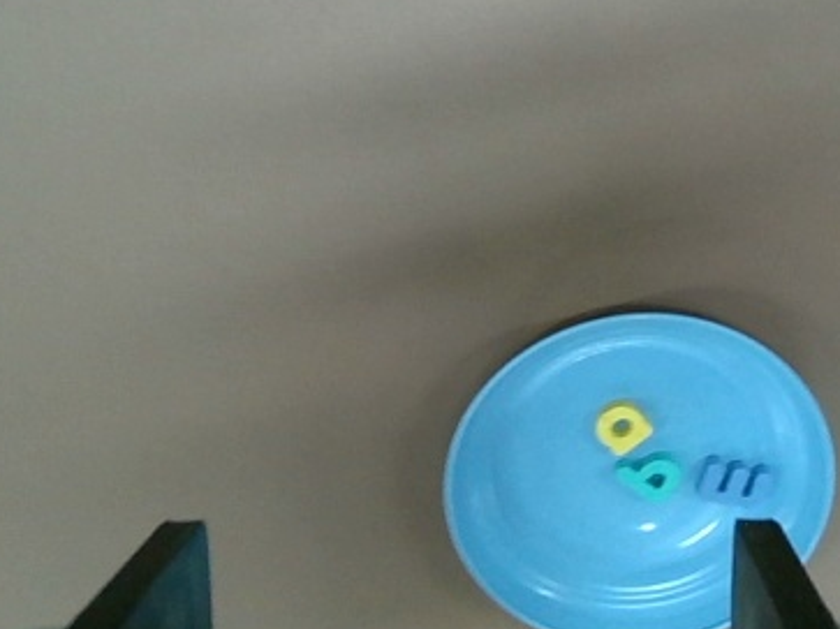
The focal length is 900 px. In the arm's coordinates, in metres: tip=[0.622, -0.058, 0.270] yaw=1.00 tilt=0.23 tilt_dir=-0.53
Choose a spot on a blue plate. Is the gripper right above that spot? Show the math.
Blue plate: pixel (612, 452)
Going straight down, the gripper lands at: (501, 154)
Offset right in the image ≈ 0.053 m
Offset up in the image ≈ -0.161 m
Image right, in the arm's axes = (cos(yaw), sin(yaw)) = (cos(1.00), sin(1.00)) = (0.540, 0.841)
Image up, in the arm's axes = (-sin(yaw), cos(yaw)) = (-0.841, 0.540)
Move = offset right × image right + offset up × image up = 0.053 × (0.540, 0.841) + (-0.161) × (-0.841, 0.540) = (0.164, -0.042) m
Goal = tip + move = (0.622, -0.058) + (0.164, -0.042) = (0.786, -0.100) m
Distance to move = √(0.164² + (-0.042)²) = 0.169 m
Lined up (within 0.02 m)? 0.169 ≥ 0.02, so no
